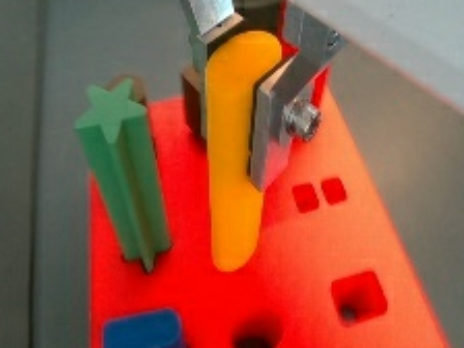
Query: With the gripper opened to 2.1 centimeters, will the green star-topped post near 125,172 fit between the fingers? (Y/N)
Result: N
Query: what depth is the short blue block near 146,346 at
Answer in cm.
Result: 16.1 centimeters
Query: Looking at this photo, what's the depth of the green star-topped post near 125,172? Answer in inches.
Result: 6.6 inches
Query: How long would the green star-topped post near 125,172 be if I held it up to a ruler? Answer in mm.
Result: 101 millimeters
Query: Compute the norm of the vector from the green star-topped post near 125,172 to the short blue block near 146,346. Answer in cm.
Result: 6.7 centimeters
